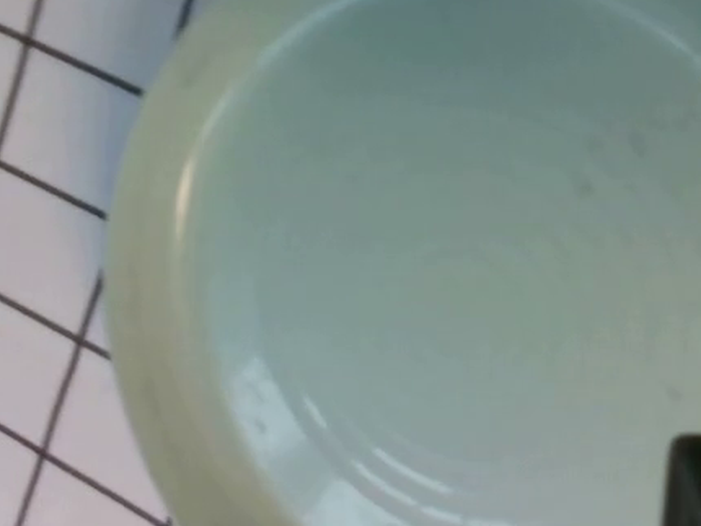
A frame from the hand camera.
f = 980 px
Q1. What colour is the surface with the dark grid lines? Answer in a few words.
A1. White

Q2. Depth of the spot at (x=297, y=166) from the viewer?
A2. about 29.7 cm

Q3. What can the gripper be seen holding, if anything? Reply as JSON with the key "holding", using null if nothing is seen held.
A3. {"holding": null}

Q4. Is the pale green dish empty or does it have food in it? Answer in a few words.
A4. It's empty

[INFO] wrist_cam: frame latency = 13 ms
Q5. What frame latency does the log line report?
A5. The log line reports a frame latency of 13 ms.

